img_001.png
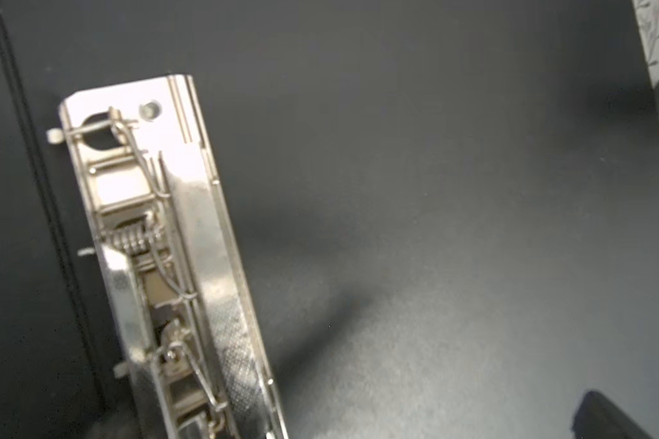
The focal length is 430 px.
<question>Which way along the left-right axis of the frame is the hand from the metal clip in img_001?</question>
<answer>right</answer>
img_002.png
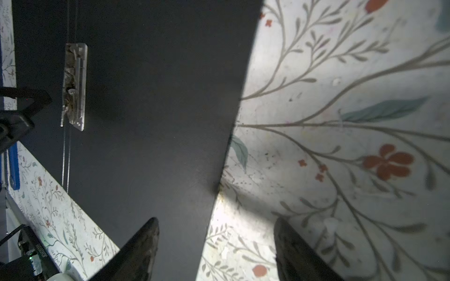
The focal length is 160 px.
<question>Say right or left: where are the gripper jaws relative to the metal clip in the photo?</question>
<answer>right</answer>
